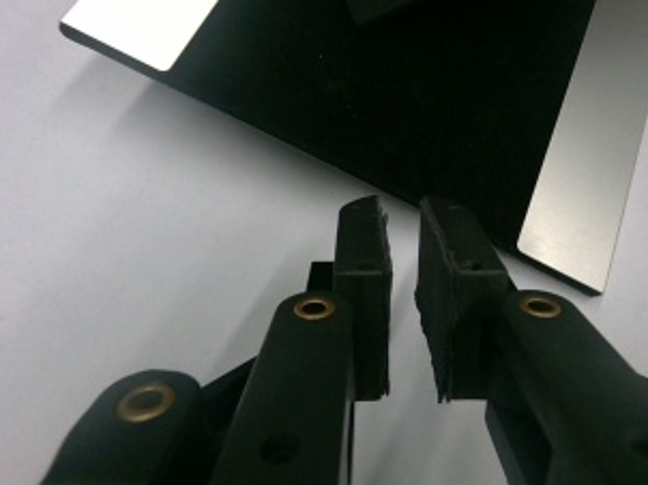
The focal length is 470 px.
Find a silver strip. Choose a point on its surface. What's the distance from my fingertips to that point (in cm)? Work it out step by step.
Where the fingertips would meet: pixel (392, 237), depth ≈ 10.8 cm
Silver strip: pixel (569, 232), depth ≈ 14.0 cm
Ahead = object depth - fingertip depth = 14.0 - 10.8 = 3.2 cm
Right of the fingertips ≈ 5.5 cm
Down from the fingertips ≈ -0.3 cm
Distance = √(ahead² + right² + down²) = √(3.2² + 5.5² + (-0.3)²) = 6.4 cm
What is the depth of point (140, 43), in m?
0.140
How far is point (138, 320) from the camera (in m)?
0.118
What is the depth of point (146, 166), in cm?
13.4
